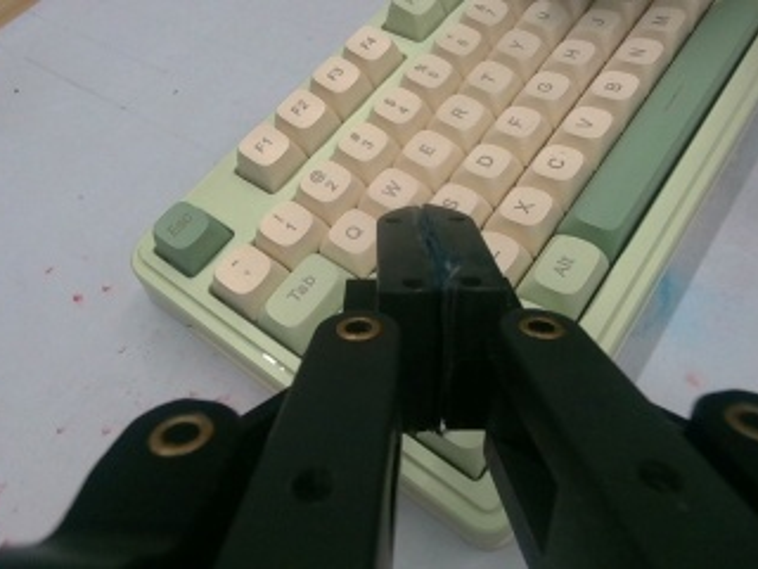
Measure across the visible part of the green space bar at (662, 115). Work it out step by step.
Physical span ~ 1.7 cm
Opposite edges: (645, 104), (690, 135)
Span in the image = sqrt((690 - 645)**2 + (135 - 104)**2) = 55 px
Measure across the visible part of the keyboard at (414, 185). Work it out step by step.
Physical span ~ 17.5 cm
Opposite edges: (166, 212), (729, 152)
Span in the image = sqrt((729 - 166)**2 + (212 - 152)**2) = 566 px
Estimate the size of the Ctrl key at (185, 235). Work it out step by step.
Physical span ~ 1.9 cm
Opposite edges: (162, 218), (211, 255)
Span in the image = sqrt((211 - 162)**2 + (255 - 218)**2) = 61 px
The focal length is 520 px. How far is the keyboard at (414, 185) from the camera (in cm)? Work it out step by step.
Distance = focal length * physical span / span in the image = 520 * 17.5 / 566 = 16.1 cm
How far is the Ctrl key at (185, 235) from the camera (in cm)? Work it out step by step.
Distance = focal length * physical span / span in the image = 520 * 1.9 / 61 = 16.2 cm
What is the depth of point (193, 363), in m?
0.176
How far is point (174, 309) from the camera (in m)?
0.164
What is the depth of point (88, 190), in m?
0.232
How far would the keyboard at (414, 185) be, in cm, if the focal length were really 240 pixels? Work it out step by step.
Distance = focal length * physical span / span in the image = 240 * 17.5 / 566 = 7.4 cm
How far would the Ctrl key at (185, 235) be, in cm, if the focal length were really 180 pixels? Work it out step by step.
Distance = focal length * physical span / span in the image = 180 * 1.9 / 61 = 5.6 cm
